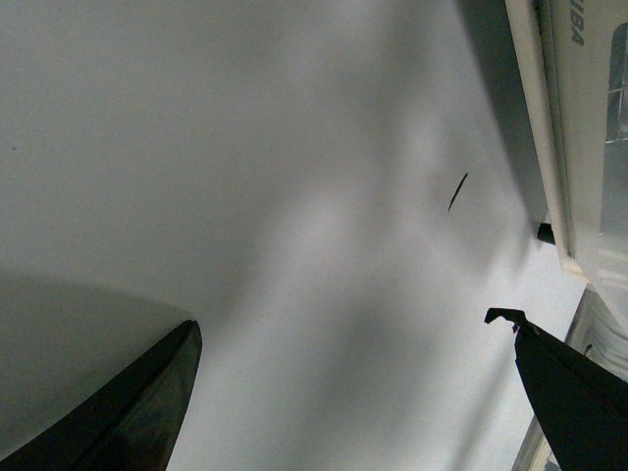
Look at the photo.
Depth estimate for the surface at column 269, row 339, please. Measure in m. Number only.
0.122
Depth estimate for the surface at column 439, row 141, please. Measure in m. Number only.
0.169
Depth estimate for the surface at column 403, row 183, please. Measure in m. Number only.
0.157
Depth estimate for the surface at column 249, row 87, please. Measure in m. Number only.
0.094
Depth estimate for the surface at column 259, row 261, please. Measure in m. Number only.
0.111
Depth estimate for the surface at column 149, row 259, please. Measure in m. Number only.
0.088
